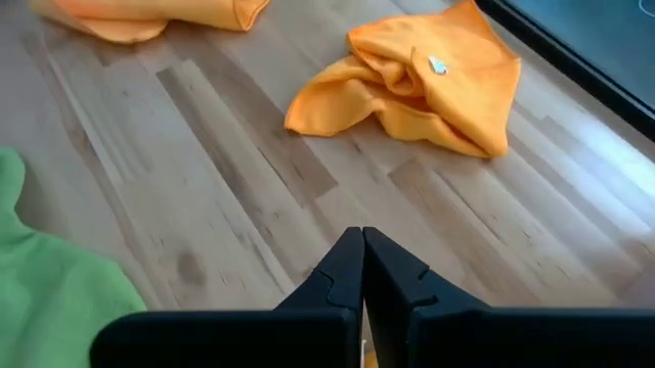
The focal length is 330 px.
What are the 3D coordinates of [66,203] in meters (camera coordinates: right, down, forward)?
(-0.245, 0.018, 0.300)

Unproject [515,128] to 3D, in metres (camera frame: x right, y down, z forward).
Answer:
(0.202, -0.063, 0.367)

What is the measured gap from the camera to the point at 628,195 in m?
0.338

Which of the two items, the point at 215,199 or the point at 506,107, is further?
the point at 506,107

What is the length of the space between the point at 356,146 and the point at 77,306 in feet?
0.888

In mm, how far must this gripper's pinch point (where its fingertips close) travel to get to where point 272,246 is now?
200

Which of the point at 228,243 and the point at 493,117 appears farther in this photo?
the point at 493,117

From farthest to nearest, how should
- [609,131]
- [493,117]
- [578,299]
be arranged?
[609,131]
[493,117]
[578,299]

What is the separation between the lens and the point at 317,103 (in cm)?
36.0

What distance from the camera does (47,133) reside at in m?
0.331

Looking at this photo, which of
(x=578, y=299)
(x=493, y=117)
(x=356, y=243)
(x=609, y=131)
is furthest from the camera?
(x=609, y=131)

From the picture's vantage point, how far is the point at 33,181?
0.307 meters

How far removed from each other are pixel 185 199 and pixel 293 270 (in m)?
0.121

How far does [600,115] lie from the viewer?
382 mm

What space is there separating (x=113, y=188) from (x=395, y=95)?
292 millimetres

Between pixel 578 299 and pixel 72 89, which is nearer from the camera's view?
pixel 578 299

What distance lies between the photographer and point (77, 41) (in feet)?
1.271

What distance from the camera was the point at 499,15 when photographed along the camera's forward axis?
43.9cm

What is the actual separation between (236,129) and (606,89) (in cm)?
42.5

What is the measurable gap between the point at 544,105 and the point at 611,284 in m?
0.203

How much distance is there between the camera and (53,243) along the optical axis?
27.0cm

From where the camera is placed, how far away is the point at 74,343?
236 millimetres

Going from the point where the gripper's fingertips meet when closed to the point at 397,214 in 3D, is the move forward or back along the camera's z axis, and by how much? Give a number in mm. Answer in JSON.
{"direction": "forward", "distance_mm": 206}

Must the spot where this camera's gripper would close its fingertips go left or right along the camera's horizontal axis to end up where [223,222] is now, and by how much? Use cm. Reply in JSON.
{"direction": "left", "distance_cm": 11.0}

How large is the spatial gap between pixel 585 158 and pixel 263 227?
0.346 meters

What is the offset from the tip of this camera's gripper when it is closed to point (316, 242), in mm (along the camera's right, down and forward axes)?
(-26, 34, 189)

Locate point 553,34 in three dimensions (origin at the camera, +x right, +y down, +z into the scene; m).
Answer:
(0.275, -0.189, 0.412)
